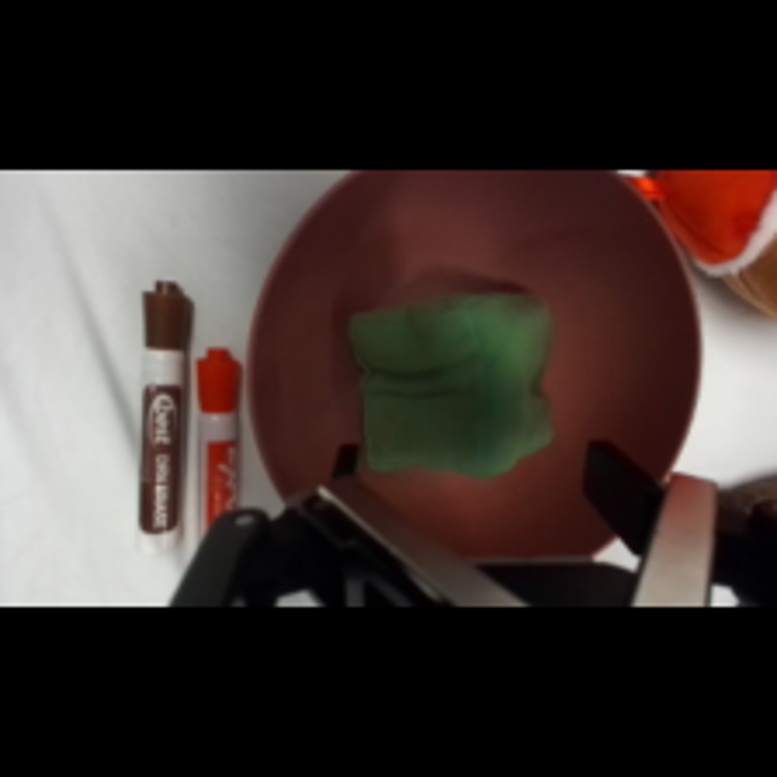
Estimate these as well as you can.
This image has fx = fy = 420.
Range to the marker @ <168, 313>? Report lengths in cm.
18.1 centimetres.
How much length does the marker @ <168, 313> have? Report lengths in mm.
122 millimetres.
